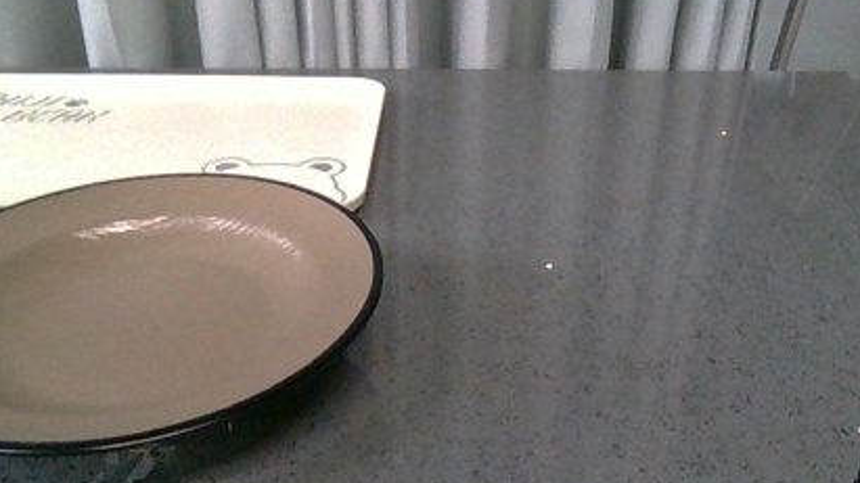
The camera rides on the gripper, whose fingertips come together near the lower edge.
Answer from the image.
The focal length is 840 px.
<question>Which way, and how far, should the hand shift sideways to be centered on the tan plate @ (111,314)?
A. 6.4 inches right B. 6.4 inches left</question>
<answer>B</answer>
<question>After a 4.9 inches push forward along its pointing axis, is the end effector still shy of the tan plate?
A. Yes B. No</question>
<answer>A</answer>
